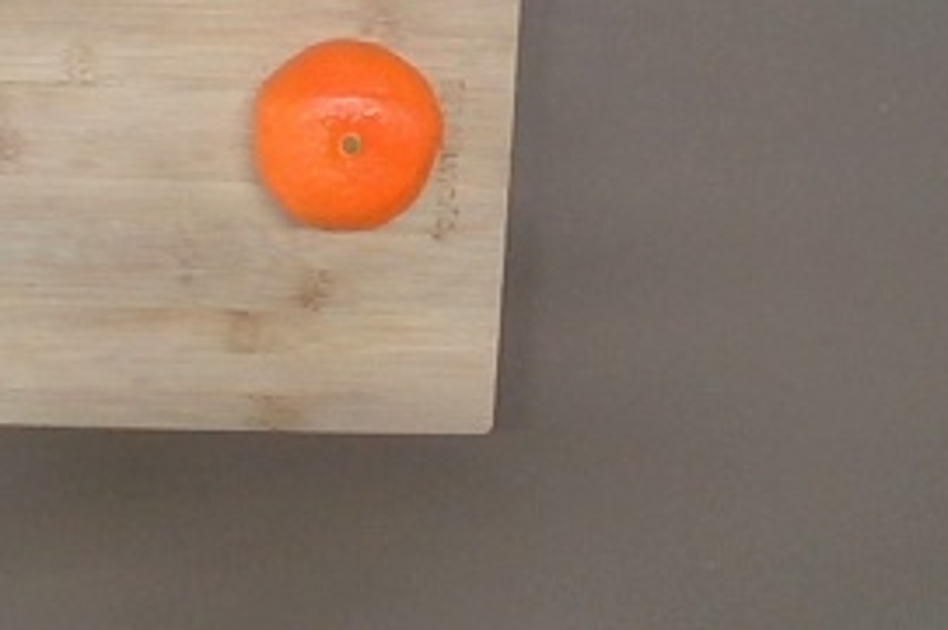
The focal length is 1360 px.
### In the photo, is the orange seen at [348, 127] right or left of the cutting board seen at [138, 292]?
right

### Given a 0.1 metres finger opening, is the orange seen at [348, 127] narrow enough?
yes

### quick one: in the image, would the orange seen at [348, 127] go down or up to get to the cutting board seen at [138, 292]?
down

